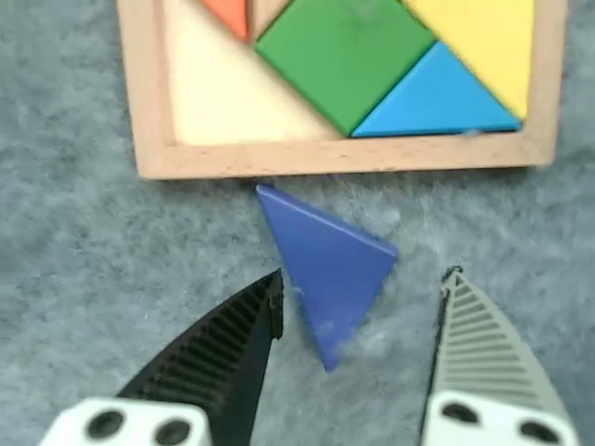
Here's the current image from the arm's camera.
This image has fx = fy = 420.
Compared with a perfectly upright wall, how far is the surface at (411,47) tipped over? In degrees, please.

about 88°

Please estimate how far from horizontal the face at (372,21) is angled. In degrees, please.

about 1°

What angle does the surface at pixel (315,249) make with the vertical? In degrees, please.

about 87°

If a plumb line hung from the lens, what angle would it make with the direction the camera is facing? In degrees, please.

about 12°

